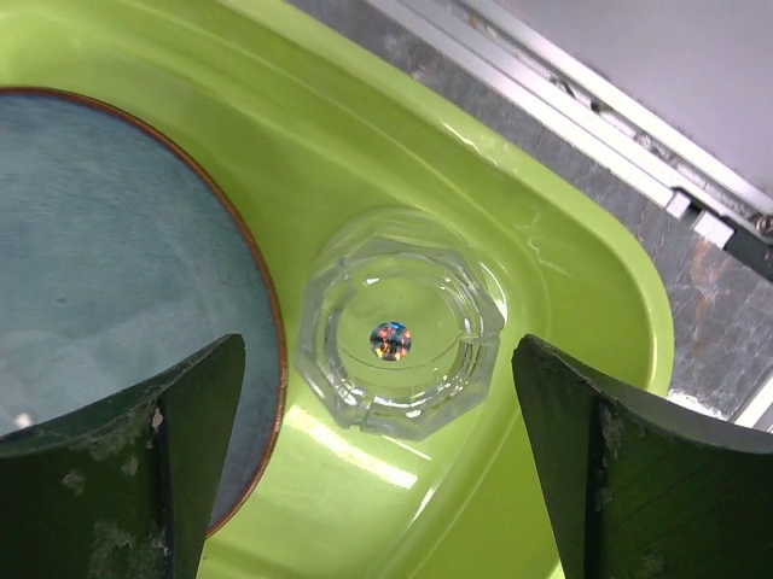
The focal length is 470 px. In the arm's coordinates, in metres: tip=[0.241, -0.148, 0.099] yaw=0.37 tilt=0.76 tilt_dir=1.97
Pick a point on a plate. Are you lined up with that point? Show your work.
Plate: at (129, 259)
Going straight down, the gripper lands at: (377, 347)
Error right in the image ≈ -0.109 m
Error up in the image ≈ 0.025 m
Image right, in the arm's axes = (cos(yaw), sin(yaw)) = (cos(0.37), sin(0.37)) = (0.932, 0.362)
Image up, in the arm's axes = (-sin(yaw), cos(yaw)) = (-0.362, 0.932)
Move = error right × image right + error up × image up = -0.109 × (0.932, 0.362) + 0.025 × (-0.362, 0.932) = (-0.111, -0.016) m
New position = tip + move = (0.241, -0.148) + (-0.111, -0.016) = (0.130, -0.164) m
Length of the move = √((-0.111)² + (-0.016)²) = 0.112 m
Lined up (within 0.02 m)? 0.112 ≥ 0.02, so no
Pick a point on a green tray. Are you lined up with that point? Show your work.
Green tray: at (315, 135)
Going straight down, the gripper lands at: (377, 347)
Error right in the image ≈ -0.029 m
Error up in the image ≈ 0.080 m
Image right, in the arm's axes = (cos(yaw), sin(yaw)) = (cos(0.37), sin(0.37)) = (0.932, 0.362)
Image up, in the arm's axes = (-sin(yaw), cos(yaw)) = (-0.362, 0.932)
Move = error right × image right + error up × image up = -0.029 × (0.932, 0.362) + 0.080 × (-0.362, 0.932) = (-0.056, 0.064) m
New position = tip + move = (0.241, -0.148) + (-0.056, 0.064) = (0.185, -0.084) m
Length of the move = √((-0.056)² + 0.064²) = 0.085 m
Lined up (within 0.02 m)? 0.085 ≥ 0.02, so no
